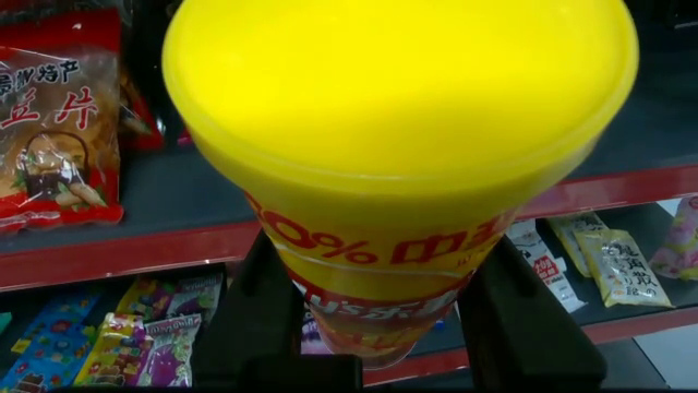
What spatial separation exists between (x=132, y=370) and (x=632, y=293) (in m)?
1.000

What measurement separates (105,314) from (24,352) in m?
0.143

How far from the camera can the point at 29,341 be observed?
717mm

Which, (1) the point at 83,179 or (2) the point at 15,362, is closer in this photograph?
(1) the point at 83,179

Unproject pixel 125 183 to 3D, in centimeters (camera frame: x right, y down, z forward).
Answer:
(-26.8, -2.5, 42.0)

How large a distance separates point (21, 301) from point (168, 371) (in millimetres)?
440

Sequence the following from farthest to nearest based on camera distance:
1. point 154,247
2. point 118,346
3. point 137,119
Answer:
1. point 118,346
2. point 137,119
3. point 154,247

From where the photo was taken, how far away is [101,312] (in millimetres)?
760

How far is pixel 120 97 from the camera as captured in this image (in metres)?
0.458

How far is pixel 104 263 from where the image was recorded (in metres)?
0.357

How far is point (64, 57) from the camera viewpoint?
1.323 feet

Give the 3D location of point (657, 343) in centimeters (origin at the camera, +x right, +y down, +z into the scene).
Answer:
(101.1, 45.5, 116.1)

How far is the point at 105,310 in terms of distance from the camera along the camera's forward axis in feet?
2.515

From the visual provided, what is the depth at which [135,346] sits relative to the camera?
684mm

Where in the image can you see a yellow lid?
[397,120]

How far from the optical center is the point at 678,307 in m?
0.729

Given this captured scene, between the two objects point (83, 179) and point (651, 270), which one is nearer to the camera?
point (83, 179)

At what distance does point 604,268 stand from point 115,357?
102.3 cm
